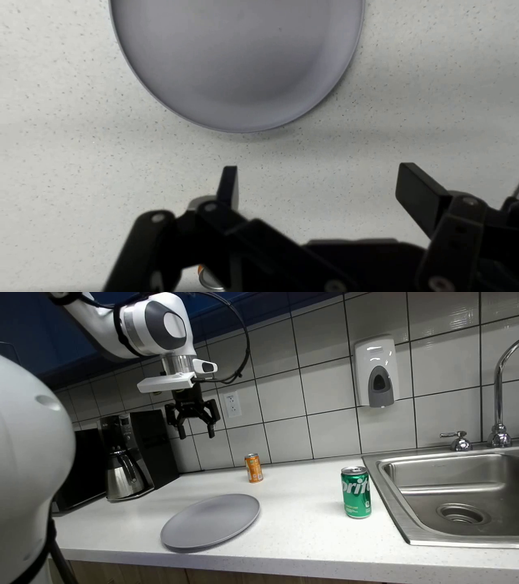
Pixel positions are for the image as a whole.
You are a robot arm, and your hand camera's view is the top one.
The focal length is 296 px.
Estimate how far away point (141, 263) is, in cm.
8.4
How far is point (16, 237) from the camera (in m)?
0.42
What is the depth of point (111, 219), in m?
0.43
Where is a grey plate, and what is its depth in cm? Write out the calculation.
Location: (242, 61)
Opposite edges: (129, 66), (347, 66)
Size in the image = 347 - 129 = 218 px
Physical size ≈ 24.8 cm
Distance from the camera = focal length * physical size / size in the image = 296 * 24.8 / 218 = 33.7 cm
